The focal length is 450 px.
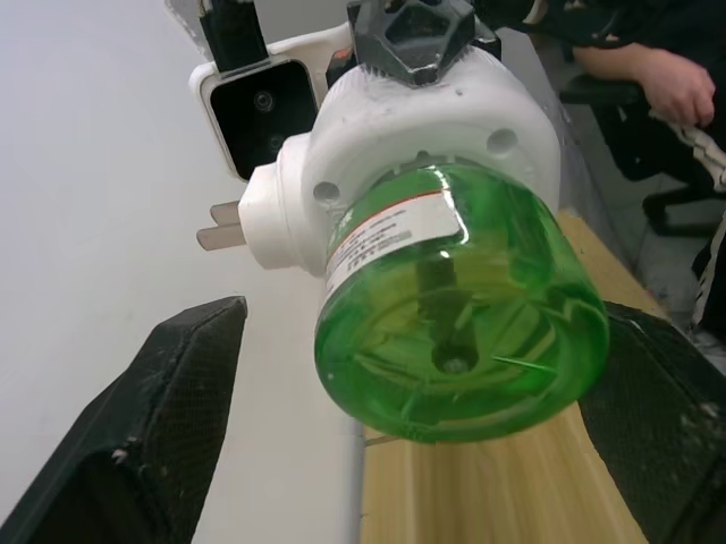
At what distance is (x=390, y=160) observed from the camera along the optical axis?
0.09 meters

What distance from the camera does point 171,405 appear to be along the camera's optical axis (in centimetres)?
6.4

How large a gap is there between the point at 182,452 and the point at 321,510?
0.34 meters

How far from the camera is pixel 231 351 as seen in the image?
3.54 inches

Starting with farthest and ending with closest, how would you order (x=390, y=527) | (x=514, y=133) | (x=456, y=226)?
(x=390, y=527), (x=514, y=133), (x=456, y=226)

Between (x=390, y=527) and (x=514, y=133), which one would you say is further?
(x=390, y=527)

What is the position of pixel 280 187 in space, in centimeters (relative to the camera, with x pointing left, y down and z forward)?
(1.9, -1.9, 10.5)

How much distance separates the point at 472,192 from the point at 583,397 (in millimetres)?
45

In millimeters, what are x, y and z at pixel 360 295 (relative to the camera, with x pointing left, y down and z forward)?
(0, 4, 69)

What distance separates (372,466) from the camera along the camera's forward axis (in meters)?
0.43

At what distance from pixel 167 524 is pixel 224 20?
0.16 metres

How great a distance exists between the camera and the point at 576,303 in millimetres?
69

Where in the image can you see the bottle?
(465, 319)

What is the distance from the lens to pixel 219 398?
0.08m

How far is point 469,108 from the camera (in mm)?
85

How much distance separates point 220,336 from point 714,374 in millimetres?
81

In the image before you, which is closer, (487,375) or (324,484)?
(487,375)

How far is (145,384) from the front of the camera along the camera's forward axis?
0.212ft
